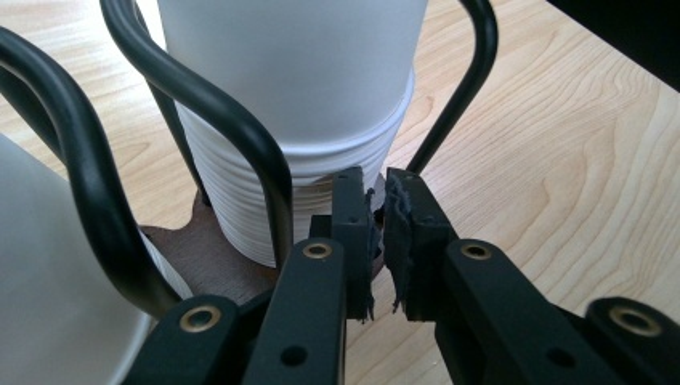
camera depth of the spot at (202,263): 6.5 in
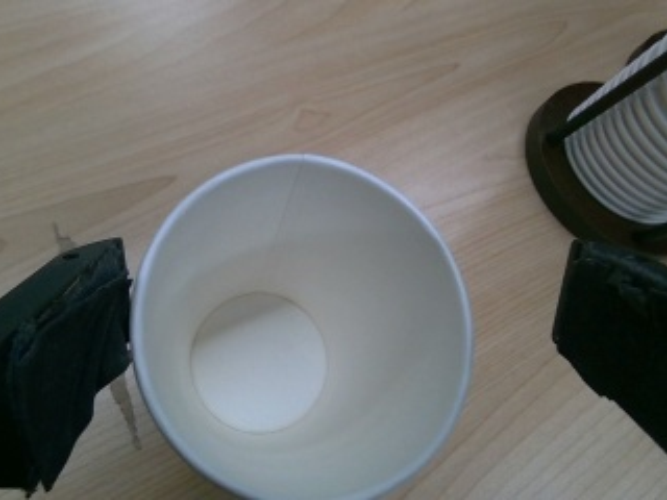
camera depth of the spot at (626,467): 8.1 in
